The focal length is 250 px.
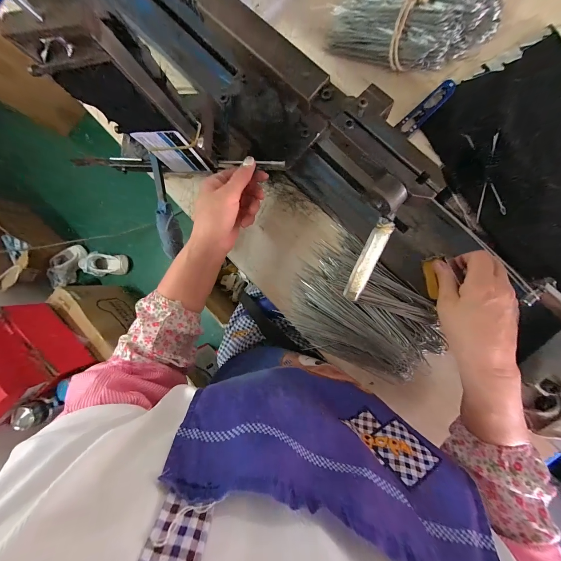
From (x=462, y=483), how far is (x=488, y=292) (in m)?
0.174

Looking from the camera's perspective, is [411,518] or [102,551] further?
[411,518]

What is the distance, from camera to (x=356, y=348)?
369mm

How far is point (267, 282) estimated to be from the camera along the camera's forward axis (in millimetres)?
413

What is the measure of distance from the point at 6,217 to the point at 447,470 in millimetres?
1515

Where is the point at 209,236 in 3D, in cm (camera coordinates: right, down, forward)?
(-8.6, -5.3, 30.8)

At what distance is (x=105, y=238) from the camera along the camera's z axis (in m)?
1.257

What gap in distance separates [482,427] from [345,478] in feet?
0.605

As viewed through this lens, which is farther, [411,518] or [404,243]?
[404,243]

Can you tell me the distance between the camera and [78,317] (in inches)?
37.94

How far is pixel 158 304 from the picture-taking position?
31.1cm

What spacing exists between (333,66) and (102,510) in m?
0.551

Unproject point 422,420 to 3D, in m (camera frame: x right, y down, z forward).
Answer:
(0.205, 0.202, 0.367)

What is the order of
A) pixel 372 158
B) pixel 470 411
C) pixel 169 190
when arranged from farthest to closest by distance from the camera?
pixel 169 190 > pixel 470 411 > pixel 372 158

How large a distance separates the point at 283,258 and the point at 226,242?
0.352 feet

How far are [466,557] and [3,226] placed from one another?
1.520 m

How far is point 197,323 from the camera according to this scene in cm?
33.9

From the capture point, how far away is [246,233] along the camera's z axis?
414 millimetres

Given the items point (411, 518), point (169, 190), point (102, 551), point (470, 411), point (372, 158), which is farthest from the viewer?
point (169, 190)

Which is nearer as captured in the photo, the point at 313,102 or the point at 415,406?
the point at 313,102

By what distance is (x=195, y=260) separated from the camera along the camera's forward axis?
306mm

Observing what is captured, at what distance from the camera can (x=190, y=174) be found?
43.0 centimetres

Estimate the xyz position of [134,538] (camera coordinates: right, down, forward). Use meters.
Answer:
(-0.072, 0.127, 0.125)
